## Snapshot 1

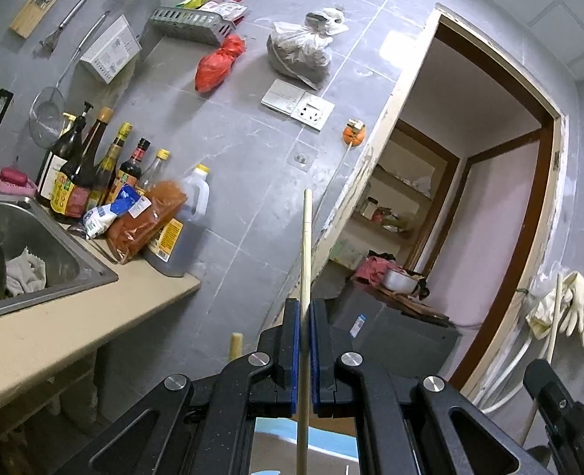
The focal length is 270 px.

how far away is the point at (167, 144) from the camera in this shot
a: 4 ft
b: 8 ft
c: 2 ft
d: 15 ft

c

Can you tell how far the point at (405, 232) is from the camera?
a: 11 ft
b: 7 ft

b

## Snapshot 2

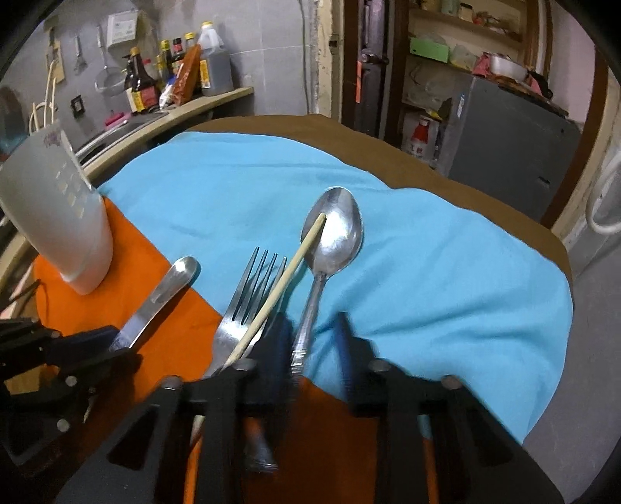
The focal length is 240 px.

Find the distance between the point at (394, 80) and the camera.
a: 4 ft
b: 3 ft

a

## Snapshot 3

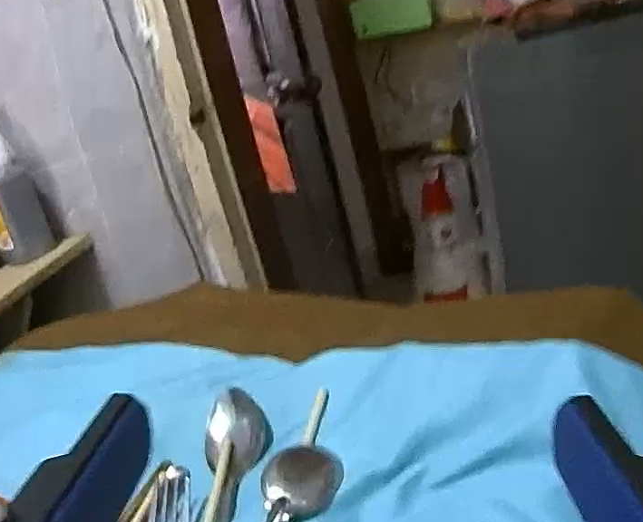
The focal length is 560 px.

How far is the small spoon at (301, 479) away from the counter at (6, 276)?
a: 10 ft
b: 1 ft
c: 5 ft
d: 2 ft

d

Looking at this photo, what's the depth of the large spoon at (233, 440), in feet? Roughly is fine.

1 ft

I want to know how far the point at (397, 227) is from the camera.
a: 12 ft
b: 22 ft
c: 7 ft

c

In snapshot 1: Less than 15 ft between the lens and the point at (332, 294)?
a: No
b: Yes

b

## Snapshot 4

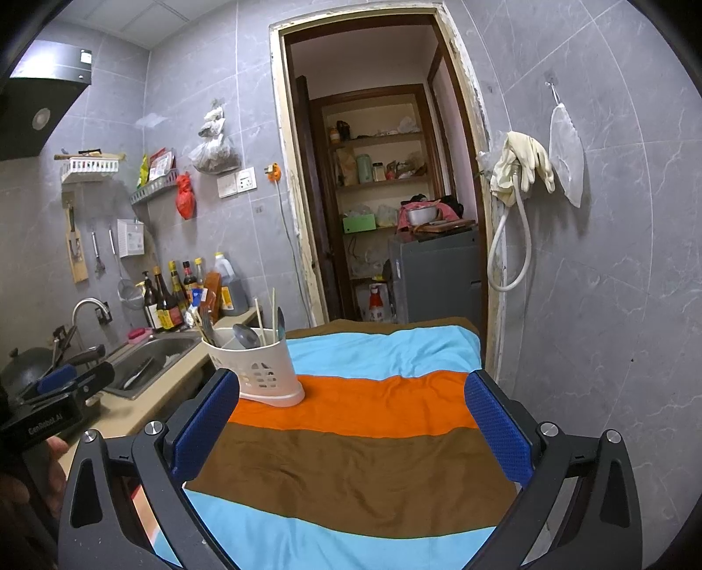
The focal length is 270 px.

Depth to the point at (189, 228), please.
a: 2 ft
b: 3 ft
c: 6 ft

b

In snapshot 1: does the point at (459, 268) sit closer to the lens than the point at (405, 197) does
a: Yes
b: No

a

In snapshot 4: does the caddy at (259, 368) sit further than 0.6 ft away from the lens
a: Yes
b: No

a

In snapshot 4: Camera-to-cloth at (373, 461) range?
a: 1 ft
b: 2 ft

a

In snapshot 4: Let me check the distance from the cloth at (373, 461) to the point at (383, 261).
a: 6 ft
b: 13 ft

a

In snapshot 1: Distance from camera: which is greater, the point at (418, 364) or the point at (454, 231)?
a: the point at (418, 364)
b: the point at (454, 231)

b

